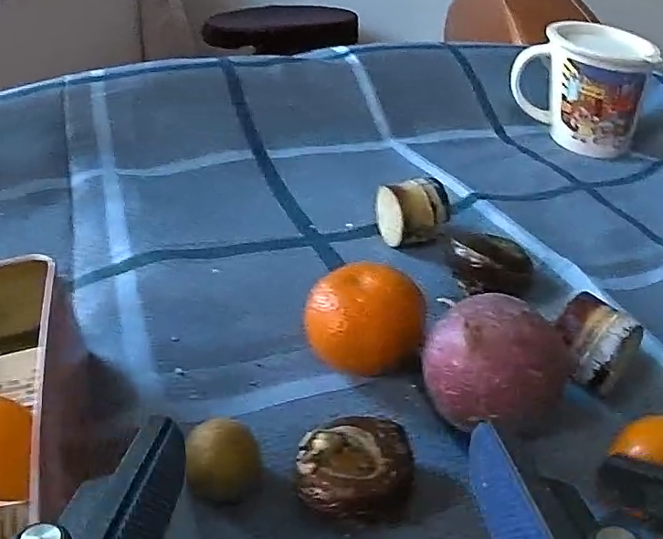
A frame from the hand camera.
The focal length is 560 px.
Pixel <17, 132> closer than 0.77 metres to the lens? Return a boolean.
True
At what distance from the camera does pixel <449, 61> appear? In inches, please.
18.5 inches
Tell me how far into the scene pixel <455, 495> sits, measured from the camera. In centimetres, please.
17.2 centimetres
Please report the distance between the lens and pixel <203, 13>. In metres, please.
2.444 metres
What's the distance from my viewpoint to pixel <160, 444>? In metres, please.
0.107 metres
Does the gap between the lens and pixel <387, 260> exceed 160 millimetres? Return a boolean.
True
